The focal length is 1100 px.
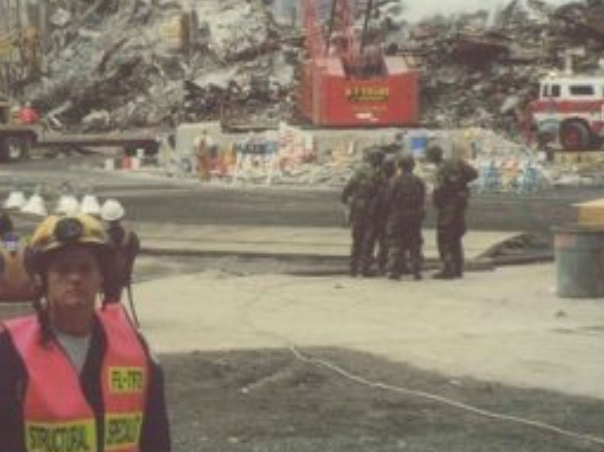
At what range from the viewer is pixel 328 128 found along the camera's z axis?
3506 centimetres

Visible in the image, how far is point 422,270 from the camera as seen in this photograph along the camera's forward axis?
50.0 ft

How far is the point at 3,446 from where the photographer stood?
2.76 metres

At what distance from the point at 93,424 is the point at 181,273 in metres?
12.2

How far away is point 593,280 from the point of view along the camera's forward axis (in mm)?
13002

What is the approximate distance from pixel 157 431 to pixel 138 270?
39.9 ft

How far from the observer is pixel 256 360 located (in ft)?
31.0

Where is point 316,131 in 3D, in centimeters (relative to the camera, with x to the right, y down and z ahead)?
(42, -299, 3501)

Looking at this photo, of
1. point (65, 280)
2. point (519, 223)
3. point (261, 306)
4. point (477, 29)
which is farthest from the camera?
point (477, 29)

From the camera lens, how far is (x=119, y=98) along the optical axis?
5183 cm

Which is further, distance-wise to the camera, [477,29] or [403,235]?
[477,29]

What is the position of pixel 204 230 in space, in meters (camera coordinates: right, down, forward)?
(-1.69, 0.08, 19.11)

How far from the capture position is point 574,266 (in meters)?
13.0

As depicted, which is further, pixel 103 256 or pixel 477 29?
pixel 477 29

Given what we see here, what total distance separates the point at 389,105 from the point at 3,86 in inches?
1107

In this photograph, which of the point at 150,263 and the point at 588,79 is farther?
the point at 588,79

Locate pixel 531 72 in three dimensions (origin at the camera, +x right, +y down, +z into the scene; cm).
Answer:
(943, -641, 4738)

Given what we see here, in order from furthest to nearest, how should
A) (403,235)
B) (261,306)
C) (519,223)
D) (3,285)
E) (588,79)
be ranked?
1. (588,79)
2. (519,223)
3. (403,235)
4. (261,306)
5. (3,285)

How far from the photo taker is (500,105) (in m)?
45.6

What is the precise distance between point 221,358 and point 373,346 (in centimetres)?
150

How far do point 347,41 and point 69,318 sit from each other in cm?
4222

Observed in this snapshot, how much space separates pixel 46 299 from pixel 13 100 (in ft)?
180

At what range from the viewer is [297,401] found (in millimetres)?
8108
